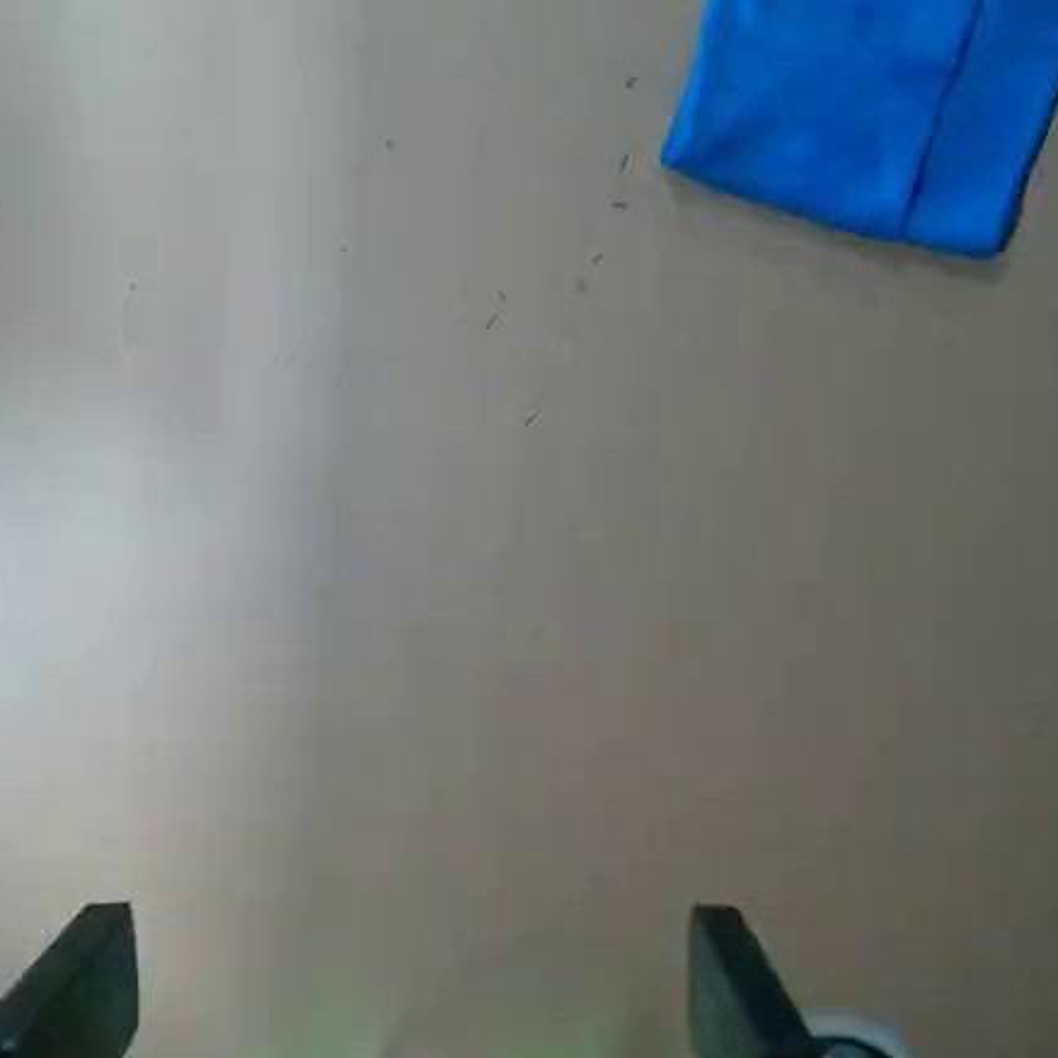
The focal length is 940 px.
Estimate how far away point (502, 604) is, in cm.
53.8
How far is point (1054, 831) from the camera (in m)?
0.56
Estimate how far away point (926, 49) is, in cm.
43.1
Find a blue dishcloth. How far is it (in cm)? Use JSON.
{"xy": [884, 119], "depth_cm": 44.1}
